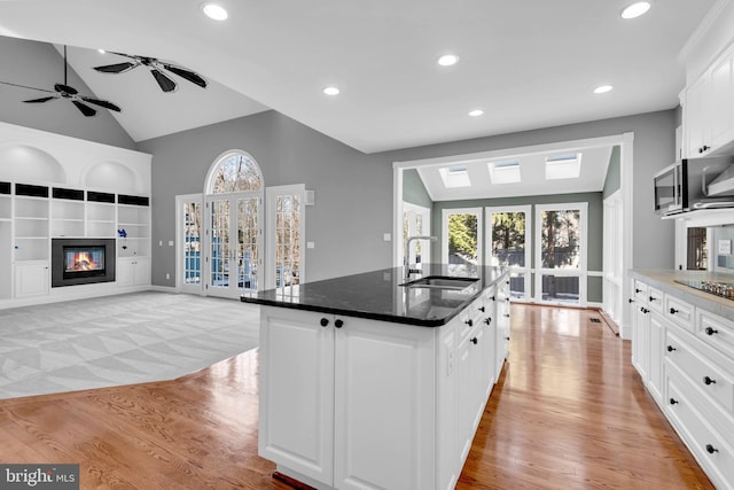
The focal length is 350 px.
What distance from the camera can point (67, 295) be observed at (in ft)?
21.7

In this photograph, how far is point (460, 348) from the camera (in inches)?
62.4

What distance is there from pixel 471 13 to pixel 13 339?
18.6ft

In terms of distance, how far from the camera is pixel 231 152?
276 inches

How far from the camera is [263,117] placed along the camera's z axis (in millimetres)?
6617

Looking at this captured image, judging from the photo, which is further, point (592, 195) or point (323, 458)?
point (592, 195)

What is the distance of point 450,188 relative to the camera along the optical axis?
23.3 ft

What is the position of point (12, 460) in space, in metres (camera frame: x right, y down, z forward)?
(-1.83, 1.11, 1.80)

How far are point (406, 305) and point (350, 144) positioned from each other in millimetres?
4080

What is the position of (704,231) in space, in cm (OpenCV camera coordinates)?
(309, -13, 320)

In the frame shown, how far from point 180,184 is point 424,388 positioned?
7.84 m

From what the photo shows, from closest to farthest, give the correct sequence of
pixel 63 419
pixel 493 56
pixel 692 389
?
1. pixel 692 389
2. pixel 63 419
3. pixel 493 56

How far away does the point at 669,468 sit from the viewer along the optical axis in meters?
1.78

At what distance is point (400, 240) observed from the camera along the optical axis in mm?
5387

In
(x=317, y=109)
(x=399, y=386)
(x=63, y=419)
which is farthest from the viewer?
(x=317, y=109)

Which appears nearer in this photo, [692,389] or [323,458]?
[323,458]

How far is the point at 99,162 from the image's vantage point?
7.19 meters

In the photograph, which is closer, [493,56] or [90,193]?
[493,56]

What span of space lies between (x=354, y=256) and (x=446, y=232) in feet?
8.74

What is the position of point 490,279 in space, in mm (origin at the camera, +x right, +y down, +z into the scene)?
(850, 237, 2410)

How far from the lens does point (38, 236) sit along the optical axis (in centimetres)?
635

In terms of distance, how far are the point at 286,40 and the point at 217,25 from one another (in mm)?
462

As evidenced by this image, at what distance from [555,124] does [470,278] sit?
2938 mm
